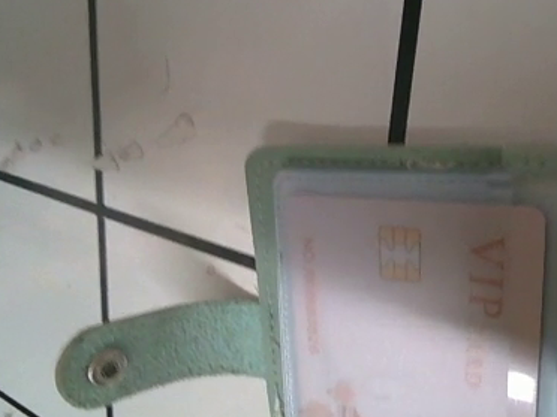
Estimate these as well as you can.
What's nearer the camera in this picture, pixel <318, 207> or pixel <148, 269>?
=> pixel <318, 207>
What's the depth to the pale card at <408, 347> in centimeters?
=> 12.0
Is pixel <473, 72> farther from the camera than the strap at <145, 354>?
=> No
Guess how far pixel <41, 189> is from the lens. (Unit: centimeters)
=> 21.0
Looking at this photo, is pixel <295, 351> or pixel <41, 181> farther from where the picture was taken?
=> pixel <41, 181>
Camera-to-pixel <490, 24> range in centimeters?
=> 10.6
